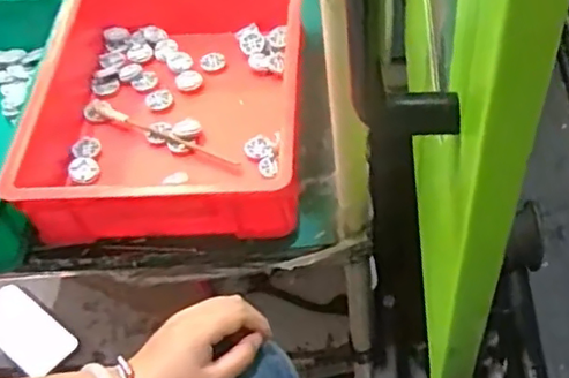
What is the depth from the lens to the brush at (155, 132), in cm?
77.7
